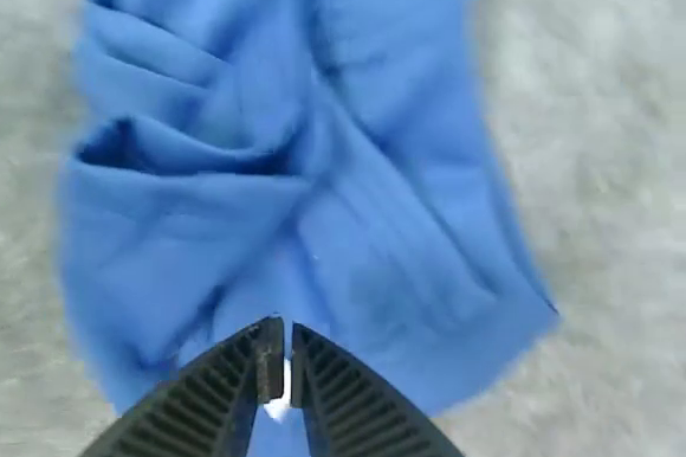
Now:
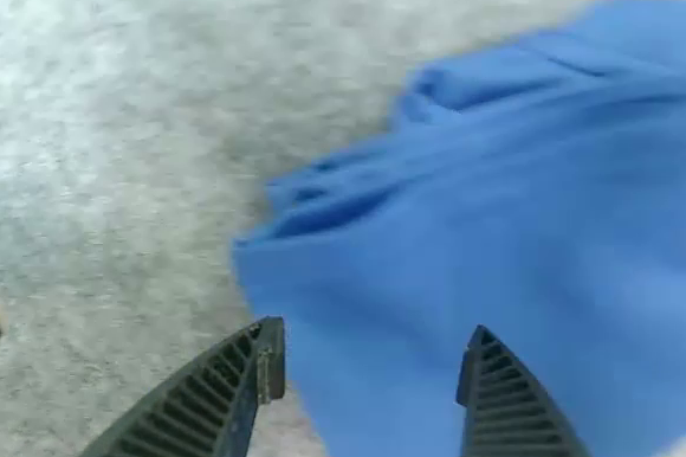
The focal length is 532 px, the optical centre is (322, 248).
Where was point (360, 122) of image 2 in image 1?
[60, 50]
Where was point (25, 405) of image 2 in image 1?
out of view
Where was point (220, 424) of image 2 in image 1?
on the gripper
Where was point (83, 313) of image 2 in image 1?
out of view
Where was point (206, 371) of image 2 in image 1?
on the gripper
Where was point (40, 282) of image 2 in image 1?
out of view
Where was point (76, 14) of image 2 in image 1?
out of view
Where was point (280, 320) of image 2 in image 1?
on the gripper
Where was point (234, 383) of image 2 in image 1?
on the gripper
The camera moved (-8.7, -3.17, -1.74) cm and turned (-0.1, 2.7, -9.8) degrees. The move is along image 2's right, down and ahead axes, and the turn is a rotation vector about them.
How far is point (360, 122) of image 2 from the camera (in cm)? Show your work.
In image 1: (60, 50)
Lens distortion: small
Corrected for the turn = (60, 50) rotated by (0.1, -2.7, 9.8) degrees = (67, -1)
Parallax in x = 67 − 360 = -293 px
Pixels from centre = 67 − 322 = -255 px
Depth = (focal length × move right − pixels from centre × move ahead) / parallax = (532 × (-8.7) − (-255) × (-1.74)) / (-293) = (-4628.4 − 443.7) / (-293) = -5072.1 / (-293) = 17.3 cm
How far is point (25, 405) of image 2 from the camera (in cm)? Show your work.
In image 1: out of view, so can't triangulate
Depth ≈ 21.4 cm
